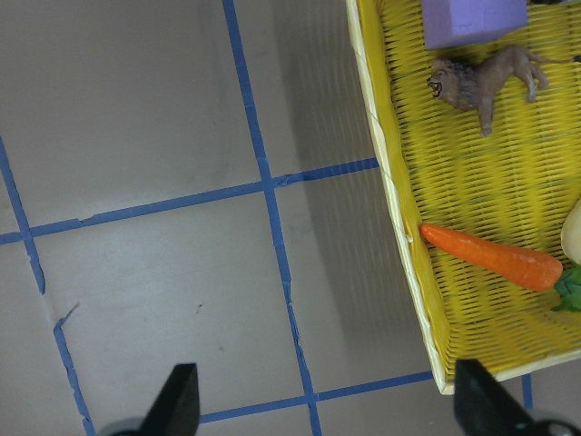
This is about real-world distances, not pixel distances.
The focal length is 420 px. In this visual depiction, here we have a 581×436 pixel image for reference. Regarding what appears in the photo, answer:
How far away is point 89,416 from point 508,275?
1.501 ft

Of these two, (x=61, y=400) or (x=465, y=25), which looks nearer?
(x=465, y=25)

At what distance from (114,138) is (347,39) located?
23.7 cm

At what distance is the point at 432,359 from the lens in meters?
0.366

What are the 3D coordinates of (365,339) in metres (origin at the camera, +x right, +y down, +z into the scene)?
(0.078, 0.126, 0.445)

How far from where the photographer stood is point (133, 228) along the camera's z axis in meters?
0.417

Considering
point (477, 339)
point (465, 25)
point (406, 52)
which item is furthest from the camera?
point (477, 339)

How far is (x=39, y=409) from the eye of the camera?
454 mm

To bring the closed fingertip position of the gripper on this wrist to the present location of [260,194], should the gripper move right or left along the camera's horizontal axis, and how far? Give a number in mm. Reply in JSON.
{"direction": "left", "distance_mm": 42}

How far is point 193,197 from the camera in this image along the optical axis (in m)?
0.413

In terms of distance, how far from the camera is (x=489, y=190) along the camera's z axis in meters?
0.412

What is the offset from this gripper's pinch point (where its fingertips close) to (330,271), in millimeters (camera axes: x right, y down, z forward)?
(28, -5, 269)

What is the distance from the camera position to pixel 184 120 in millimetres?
398

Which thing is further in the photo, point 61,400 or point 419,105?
point 61,400

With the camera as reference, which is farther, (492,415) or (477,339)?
(477,339)

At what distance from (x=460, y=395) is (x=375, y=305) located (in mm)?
300

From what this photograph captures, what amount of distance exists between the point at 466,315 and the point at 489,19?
0.273 metres

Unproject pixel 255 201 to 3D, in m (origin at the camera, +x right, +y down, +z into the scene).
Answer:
(-0.036, -0.018, 0.414)

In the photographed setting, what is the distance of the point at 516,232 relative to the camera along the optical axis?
421 millimetres

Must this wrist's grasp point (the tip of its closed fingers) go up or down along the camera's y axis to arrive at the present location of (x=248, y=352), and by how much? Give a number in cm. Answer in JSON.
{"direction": "down", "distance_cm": 8.3}

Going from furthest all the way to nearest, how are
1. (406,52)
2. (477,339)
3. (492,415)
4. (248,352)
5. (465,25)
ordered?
(248,352) > (477,339) > (406,52) > (465,25) > (492,415)

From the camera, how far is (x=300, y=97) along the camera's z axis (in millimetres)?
396

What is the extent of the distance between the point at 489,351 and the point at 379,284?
0.384ft

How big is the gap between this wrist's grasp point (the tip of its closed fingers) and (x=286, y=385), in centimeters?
31.7

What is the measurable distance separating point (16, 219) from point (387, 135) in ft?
1.189

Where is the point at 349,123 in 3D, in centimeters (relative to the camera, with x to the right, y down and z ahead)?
(5.5, -9.1, 40.2)

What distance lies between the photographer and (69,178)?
407 mm
